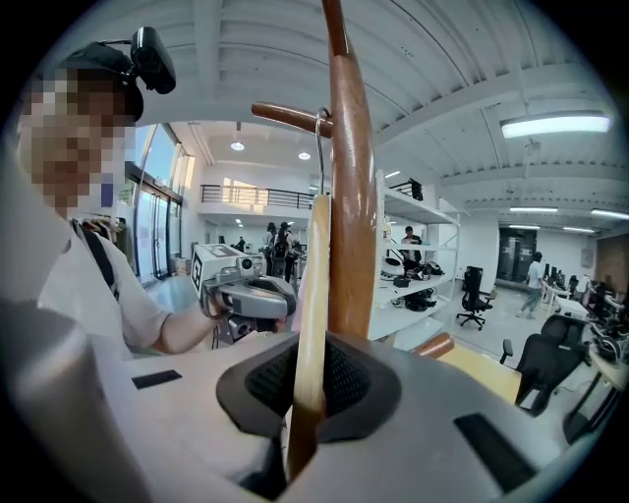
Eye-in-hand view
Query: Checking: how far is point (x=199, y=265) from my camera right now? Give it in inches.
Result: Depth: 8.4 inches.
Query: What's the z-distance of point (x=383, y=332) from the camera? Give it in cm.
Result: It's about 119.8 centimetres away.
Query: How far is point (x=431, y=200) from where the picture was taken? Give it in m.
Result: 2.363 metres or so.
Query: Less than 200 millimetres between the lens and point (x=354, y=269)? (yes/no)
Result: yes
